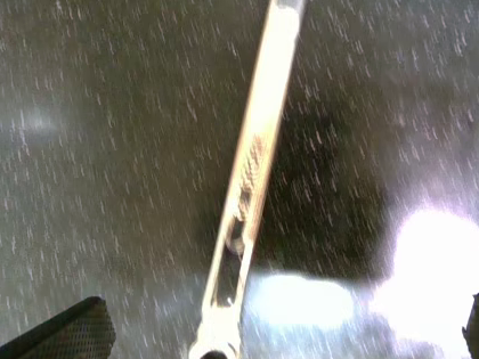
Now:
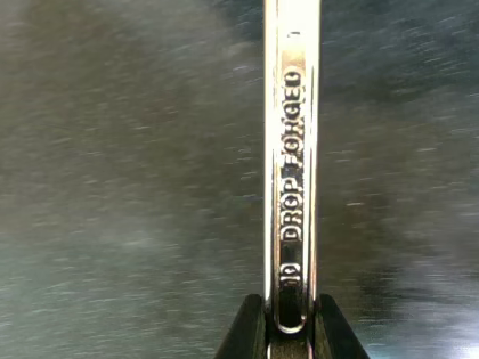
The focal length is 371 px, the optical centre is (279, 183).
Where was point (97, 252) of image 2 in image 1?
[4, 255]
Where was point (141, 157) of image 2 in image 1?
[70, 96]
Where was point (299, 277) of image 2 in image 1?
moved
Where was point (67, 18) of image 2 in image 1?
out of view
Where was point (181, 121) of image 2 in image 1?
[146, 34]
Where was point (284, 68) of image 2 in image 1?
moved
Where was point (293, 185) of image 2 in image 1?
moved
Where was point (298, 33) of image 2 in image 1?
moved
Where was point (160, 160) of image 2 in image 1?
[108, 104]
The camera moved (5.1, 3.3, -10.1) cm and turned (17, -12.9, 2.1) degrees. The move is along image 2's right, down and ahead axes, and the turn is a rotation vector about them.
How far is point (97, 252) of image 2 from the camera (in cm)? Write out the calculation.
In image 1: (4, 255)
Lens distortion: small
Corrected for the turn = (4, 255) rotated by (-17, 12.9, -2.1) degrees = (101, 370)
Shift in y = 370 − 252 = 118 px
Pixels from centre = 370 − 183 = 187 px
Depth = (focal length × move down − pixels from centre × move ahead) ÷ shift = (371 × 3.3 − 187 × (-10.1)) ÷ 118 = (1224.3 − (-1888.7)) ÷ 118 = 3113 ÷ 118 = 26.4 cm
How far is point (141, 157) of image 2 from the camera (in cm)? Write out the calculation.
In image 1: (70, 96)
Lens distortion: small
Corrected for the turn = (70, 96) rotated by (-17, 12.9, -2.1) degrees = (172, 216)
Shift in y = 216 − 157 = 59 px
Pixels from centre = 216 − 183 = 33 px
Depth = (focal length × move down − pixels from centre × move ahead) ÷ shift = (371 × 3.3 − 33 × (-10.1)) ÷ 59 = (1224.3 − (-333.3)) ÷ 59 = 1557.6 ÷ 59 = 26.4 cm
